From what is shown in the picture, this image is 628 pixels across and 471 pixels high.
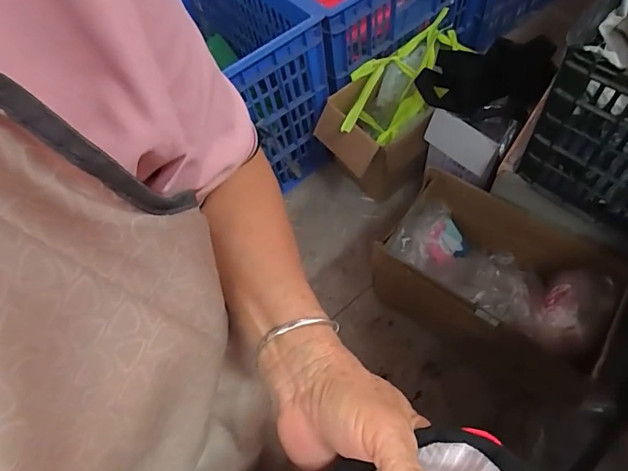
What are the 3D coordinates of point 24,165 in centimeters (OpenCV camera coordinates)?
(-9.6, -2.4, 15.5)

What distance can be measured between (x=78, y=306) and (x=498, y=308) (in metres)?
0.786

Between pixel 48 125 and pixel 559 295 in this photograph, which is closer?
pixel 48 125

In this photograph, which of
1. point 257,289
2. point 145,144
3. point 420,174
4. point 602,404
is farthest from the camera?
point 420,174

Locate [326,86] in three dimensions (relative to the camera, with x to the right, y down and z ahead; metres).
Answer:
(0.036, -0.382, 1.093)

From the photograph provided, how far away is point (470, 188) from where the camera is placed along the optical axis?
874 millimetres

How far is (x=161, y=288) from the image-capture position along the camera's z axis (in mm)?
216

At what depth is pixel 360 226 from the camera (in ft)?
4.077

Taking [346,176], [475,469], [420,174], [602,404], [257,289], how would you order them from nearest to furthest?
[475,469], [257,289], [602,404], [420,174], [346,176]

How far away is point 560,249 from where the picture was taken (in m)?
0.835

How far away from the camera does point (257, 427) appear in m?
0.326

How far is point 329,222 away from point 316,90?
40.3 centimetres

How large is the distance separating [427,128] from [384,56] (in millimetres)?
264

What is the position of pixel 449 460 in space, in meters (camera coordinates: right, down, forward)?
(0.072, 0.118, 0.221)

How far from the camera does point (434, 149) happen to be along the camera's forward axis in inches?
41.23

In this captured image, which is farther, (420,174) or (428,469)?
(420,174)

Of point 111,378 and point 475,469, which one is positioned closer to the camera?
point 111,378

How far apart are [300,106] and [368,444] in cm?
99.6

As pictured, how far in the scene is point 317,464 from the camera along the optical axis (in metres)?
0.248

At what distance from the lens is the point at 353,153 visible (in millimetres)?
1083

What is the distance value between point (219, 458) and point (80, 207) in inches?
7.96

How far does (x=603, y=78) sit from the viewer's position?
497 millimetres

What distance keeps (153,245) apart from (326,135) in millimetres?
948
